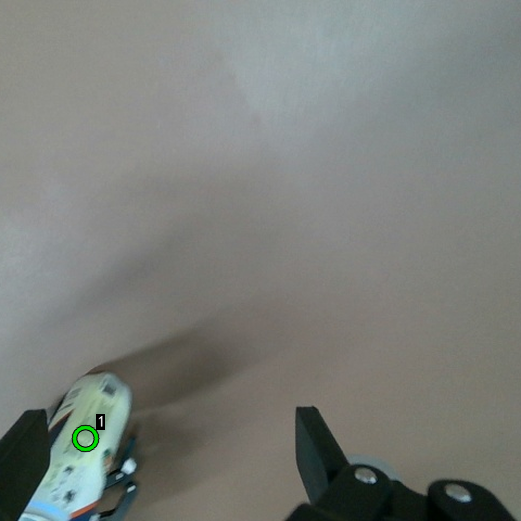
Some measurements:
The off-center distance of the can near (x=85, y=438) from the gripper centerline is 9.4 centimeters left.
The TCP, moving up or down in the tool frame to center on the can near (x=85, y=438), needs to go 13.0 centimeters down.
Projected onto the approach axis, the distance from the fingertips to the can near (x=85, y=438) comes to 21.2 centimeters.
